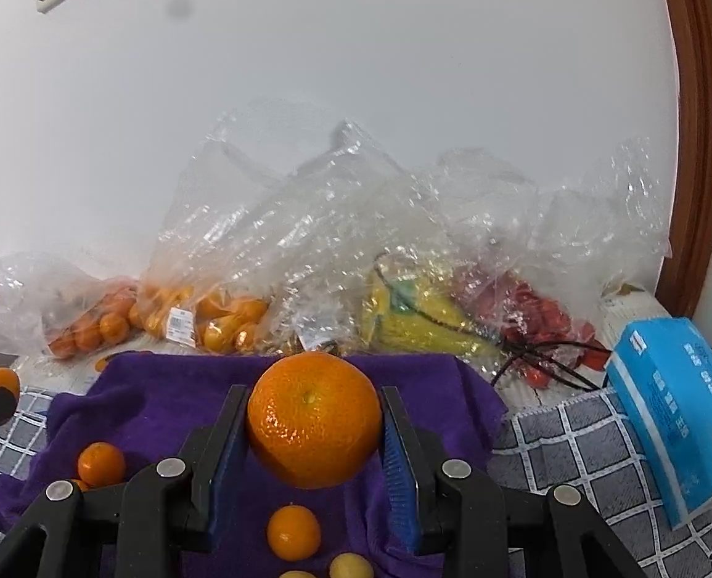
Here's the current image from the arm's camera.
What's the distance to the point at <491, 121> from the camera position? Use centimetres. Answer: 35.9 cm, roughly.
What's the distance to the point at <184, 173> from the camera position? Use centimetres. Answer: 32.9 cm, roughly.
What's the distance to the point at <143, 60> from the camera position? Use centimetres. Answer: 32.8 cm, roughly.
